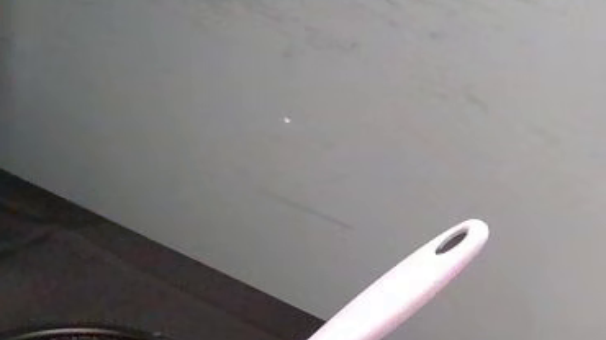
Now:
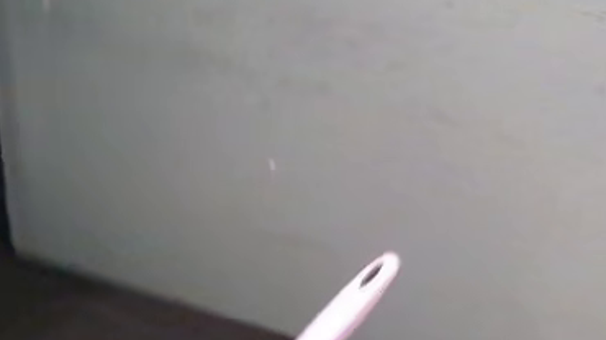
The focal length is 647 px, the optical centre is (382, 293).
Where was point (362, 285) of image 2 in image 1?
[440, 251]
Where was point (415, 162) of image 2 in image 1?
[438, 141]
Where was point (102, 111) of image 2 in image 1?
[108, 36]
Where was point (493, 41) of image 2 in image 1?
[543, 24]
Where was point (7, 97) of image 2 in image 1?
[6, 4]
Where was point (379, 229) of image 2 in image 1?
[388, 206]
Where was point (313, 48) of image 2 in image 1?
[349, 1]
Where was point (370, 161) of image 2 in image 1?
[391, 132]
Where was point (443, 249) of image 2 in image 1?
hidden
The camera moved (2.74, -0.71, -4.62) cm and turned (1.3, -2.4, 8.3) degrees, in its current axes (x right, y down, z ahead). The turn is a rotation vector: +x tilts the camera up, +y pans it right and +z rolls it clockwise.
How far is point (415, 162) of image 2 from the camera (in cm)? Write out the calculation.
Match in image 1: (438, 141)
Lens distortion: small
Corrected for the turn = (438, 141) rotated by (-1.3, 2.4, -8.3) degrees = (443, 147)
Disparity in x = 443 - 415 = 28 px
Pixels from centre = 443 - 382 = 61 px
Depth = (focal length × move right - pixels from centre × move ahead) / disparity = (647 × 2.74 - 61 × (-4.62)) / 28 = (1772.78 - (-281.82)) / 28 = 2054.6 / 28 = 73.4 cm
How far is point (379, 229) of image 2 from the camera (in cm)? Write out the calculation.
Match in image 1: (388, 206)
Lens distortion: small
Corrected for the turn = (388, 206) rotated by (-1.3, 2.4, -8.3) degrees = (403, 219)
Disparity in x = 403 - 379 = 24 px
Pixels from centre = 403 - 382 = 21 px
Depth = (focal length × move right - pixels from centre × move ahead) / disparity = (647 × 2.74 - 21 × (-4.62)) / 24 = (1772.78 - (-97.02)) / 24 = 1869.8 / 24 = 77.9 cm
